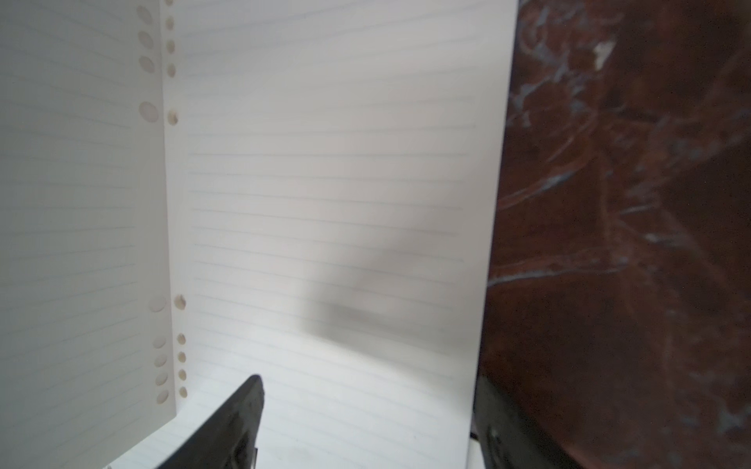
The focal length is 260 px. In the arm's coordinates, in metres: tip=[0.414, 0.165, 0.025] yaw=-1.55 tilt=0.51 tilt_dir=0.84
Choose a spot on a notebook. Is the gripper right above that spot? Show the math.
Notebook: at (251, 157)
Where the gripper would land: (378, 369)
Gap right in the image ≈ -0.055 m
Gap up in the image ≈ 0.078 m
Image right, in the arm's axes = (cos(yaw), sin(yaw)) = (cos(-1.55), sin(-1.55)) = (0.021, -1.000)
Image up, in the arm's axes = (-sin(yaw), cos(yaw)) = (1.000, 0.021)
Move = gap right × image right + gap up × image up = -0.055 × (0.021, -1.000) + 0.078 × (1.000, 0.021) = (0.077, 0.057) m
New position = tip + move = (0.414, 0.165) + (0.077, 0.057) = (0.491, 0.222) m
Distance to move = √(0.077² + 0.057²) = 0.096 m
Lined up (within 0.02 m)? 0.096 ≥ 0.02, so no
